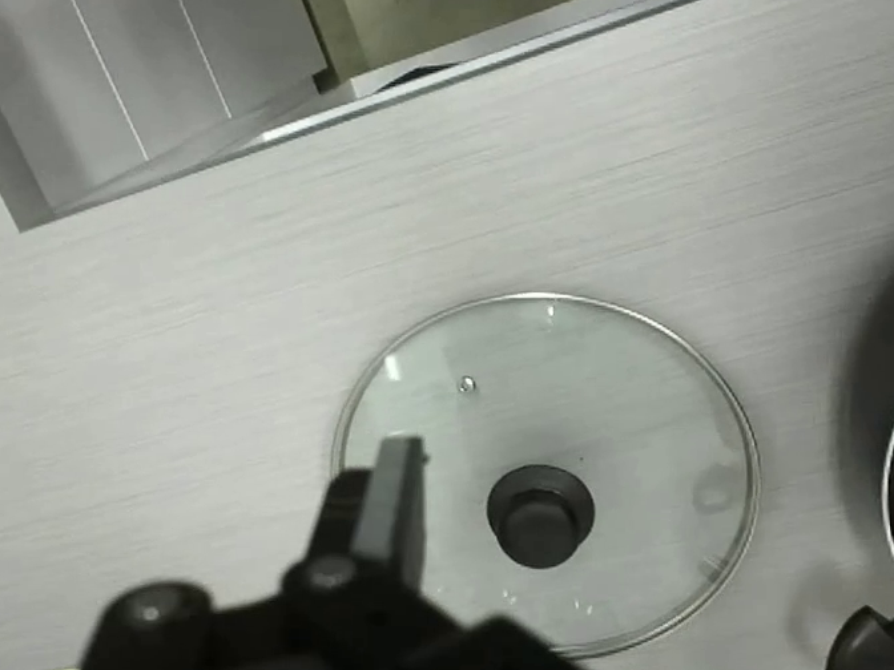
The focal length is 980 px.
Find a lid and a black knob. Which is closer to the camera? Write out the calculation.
Lid: pixel (592, 477), depth ~ 57.5 cm
Black knob: pixel (539, 511), depth ~ 51.4 cm
Compare the depths: 51.4 < 57.5
Closer: black knob
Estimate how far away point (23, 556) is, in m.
0.650
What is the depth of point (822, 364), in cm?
53.2
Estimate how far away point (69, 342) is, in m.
0.578
